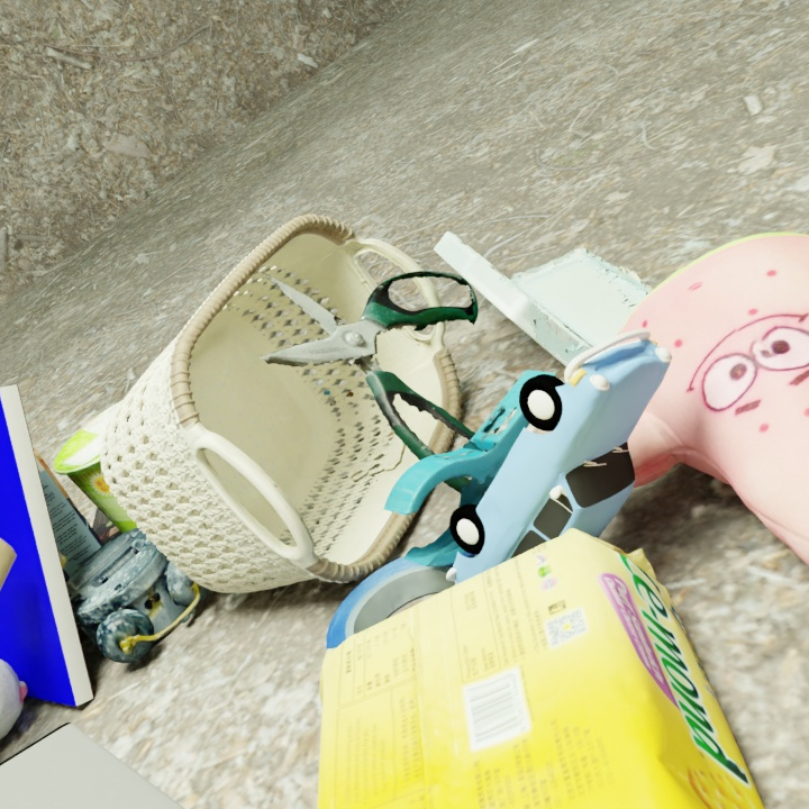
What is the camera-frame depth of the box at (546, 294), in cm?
72.4
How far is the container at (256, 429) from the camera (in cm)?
65.9
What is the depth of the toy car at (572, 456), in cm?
46.2
